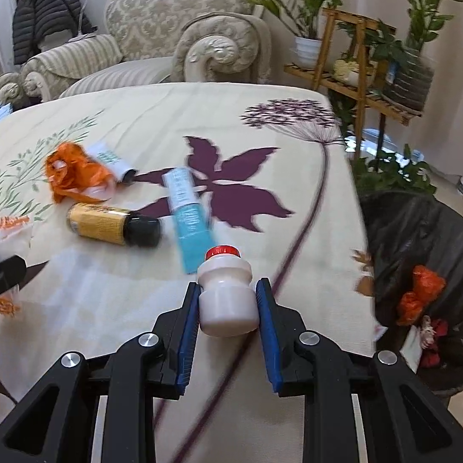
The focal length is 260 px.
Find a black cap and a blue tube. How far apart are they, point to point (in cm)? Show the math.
Black cap: at (143, 231), depth ≈ 15.6 cm
Blue tube: at (188, 217), depth ≈ 17.1 cm
Offset across the image ≈ 2.8 cm
Depth offset = 17.1 − 15.6 = 1.5 cm
Straight-line distance = √(offset across the image² + depth offset²) = √(2.8² + 1.5²) = 3.2 cm
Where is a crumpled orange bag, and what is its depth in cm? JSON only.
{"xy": [75, 174], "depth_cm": 18.5}
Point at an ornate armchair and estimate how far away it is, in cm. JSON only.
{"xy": [181, 33], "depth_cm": 78.9}
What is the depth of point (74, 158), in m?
0.184
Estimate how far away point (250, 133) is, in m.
0.255
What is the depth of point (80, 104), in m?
0.379
